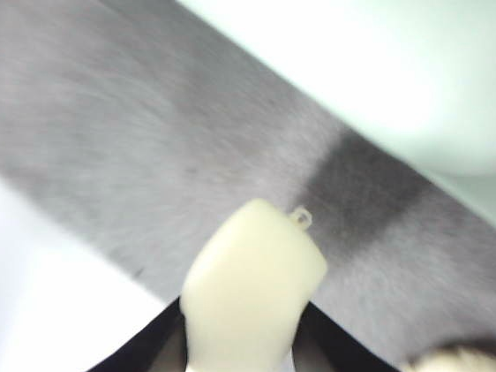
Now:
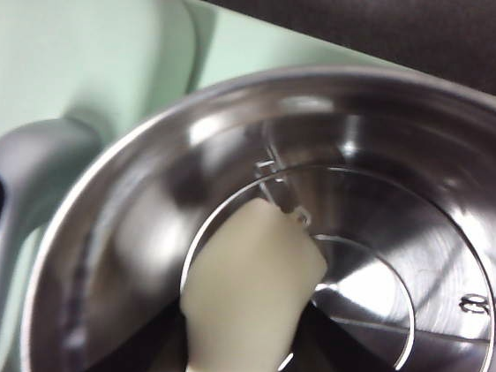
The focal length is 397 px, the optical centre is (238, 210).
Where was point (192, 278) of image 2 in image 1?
moved
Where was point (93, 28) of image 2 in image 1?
out of view
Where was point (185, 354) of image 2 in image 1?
on the gripper
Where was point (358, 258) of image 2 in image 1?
out of view
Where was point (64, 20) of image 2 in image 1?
out of view
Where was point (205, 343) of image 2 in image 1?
moved
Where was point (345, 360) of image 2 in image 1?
on the gripper
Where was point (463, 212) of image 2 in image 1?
out of view
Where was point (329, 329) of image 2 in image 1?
on the gripper
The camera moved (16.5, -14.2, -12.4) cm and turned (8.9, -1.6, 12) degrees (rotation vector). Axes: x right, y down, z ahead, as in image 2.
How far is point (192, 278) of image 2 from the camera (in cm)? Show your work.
Match in image 1: it moved, so can't triangulate
Estimated depth ≈ 10.7 cm
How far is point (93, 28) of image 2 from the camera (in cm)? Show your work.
Match in image 1: out of view, so can't triangulate
Estimated depth ≈ 13.9 cm
